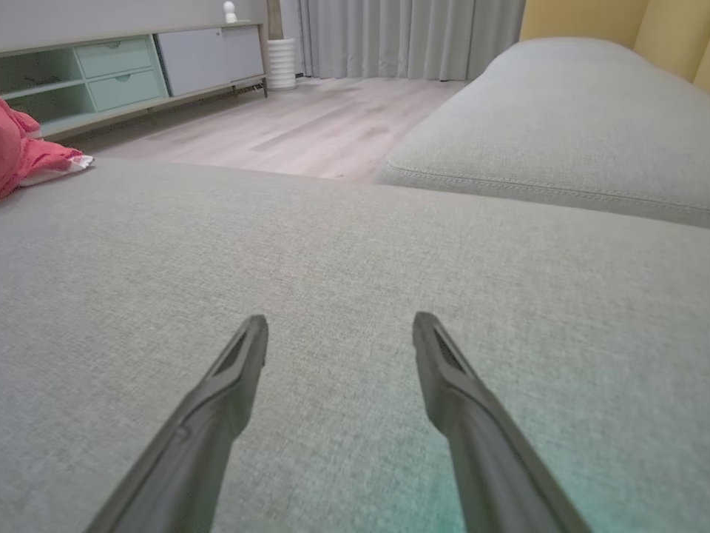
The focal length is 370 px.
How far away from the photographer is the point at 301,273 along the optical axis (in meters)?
0.19

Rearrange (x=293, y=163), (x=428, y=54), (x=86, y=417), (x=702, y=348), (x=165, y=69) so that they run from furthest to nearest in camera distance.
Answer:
(x=428, y=54), (x=165, y=69), (x=293, y=163), (x=702, y=348), (x=86, y=417)

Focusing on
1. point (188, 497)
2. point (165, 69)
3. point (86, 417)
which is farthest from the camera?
point (165, 69)

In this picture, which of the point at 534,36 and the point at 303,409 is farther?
the point at 534,36

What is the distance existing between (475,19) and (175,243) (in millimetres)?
3624

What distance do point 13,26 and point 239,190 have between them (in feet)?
7.58

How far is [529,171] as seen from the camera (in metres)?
0.45

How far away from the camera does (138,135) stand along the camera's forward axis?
2.10 m

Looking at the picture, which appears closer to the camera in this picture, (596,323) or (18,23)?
(596,323)

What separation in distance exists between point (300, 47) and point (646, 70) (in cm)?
348.0

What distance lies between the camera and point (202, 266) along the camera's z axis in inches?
7.94

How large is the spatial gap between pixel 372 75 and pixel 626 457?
3970 mm

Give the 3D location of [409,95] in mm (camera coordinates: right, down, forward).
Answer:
(394, -1244, 2784)

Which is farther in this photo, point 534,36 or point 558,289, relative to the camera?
point 534,36

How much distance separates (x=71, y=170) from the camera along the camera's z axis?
0.38m

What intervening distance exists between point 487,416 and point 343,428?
59 millimetres

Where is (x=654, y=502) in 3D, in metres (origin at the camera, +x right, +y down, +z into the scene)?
(0.084, 0.066, 0.097)

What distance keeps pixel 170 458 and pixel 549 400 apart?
11.9 centimetres

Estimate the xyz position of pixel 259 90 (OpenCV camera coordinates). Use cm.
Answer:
(-80.7, -147.4, 314.4)

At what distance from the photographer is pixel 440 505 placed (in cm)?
9.8

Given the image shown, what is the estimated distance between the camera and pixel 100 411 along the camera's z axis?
12.4 centimetres

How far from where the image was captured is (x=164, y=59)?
2063mm

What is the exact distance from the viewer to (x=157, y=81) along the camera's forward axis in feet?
6.82
